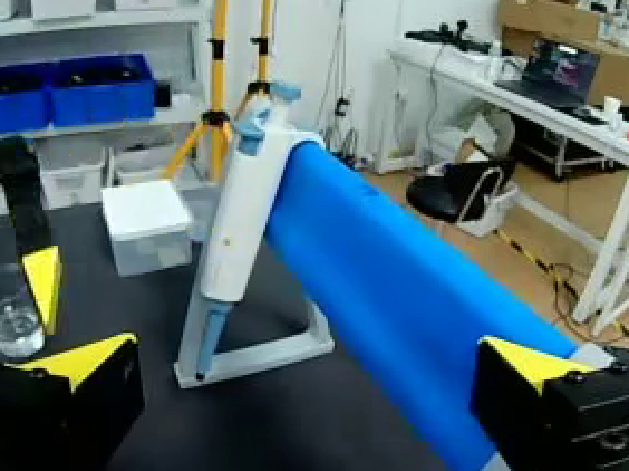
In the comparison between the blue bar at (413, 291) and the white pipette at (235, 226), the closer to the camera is the blue bar.
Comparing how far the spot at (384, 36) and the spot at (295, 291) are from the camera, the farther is the spot at (384, 36).
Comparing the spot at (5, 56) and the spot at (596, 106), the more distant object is the spot at (596, 106).
